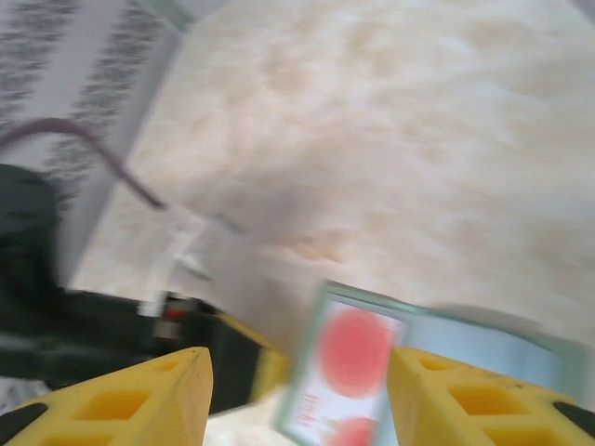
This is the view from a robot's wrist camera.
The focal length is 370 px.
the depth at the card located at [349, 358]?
23.0 centimeters
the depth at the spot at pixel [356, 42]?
36.3 centimeters
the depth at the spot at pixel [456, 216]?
23.0 centimeters
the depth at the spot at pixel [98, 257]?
59.2 centimeters
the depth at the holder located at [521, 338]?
18.3 centimeters
